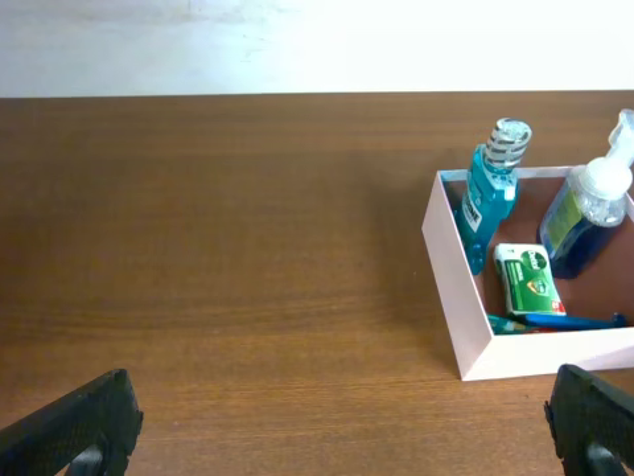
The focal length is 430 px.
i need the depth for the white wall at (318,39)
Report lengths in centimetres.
62.4 centimetres
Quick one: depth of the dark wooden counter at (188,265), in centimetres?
48.1 centimetres
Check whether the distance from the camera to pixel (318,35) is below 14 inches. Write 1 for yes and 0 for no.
0
